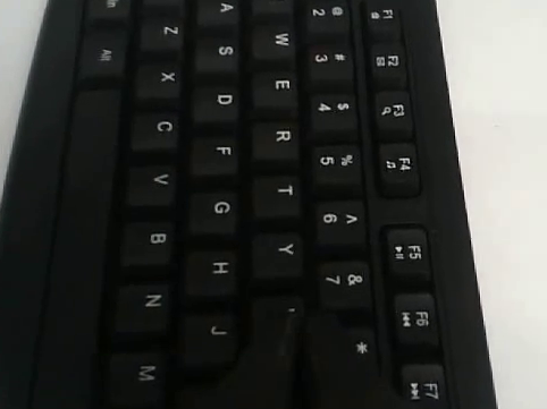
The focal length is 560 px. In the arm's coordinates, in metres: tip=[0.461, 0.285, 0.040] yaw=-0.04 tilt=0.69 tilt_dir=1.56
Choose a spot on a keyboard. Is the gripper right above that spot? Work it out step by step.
Keyboard: pixel (233, 160)
Going straight down, the gripper lands at: (297, 385)
Error right in the image ≈ -0.022 m
Error up in the image ≈ 0.067 m
Image right, in the arm's axes = (cos(yaw), sin(yaw)) = (cos(-0.04), sin(-0.04)) = (0.999, -0.040)
Image up, in the arm's axes = (-sin(yaw), cos(yaw)) = (0.040, 0.999)
Move = error right * image right + error up * image up = -0.022 * (0.999, -0.040) + 0.067 * (0.040, 0.999) = (-0.019, 0.068) m
Goal = tip + move = (0.461, 0.285) + (-0.019, 0.068) = (0.442, 0.353) m
Length of the move = sqrt((-0.019)^2 + 0.068^2) = 0.071 m
Lined up (within 0.02 m)? 0.071 >= 0.02, so no
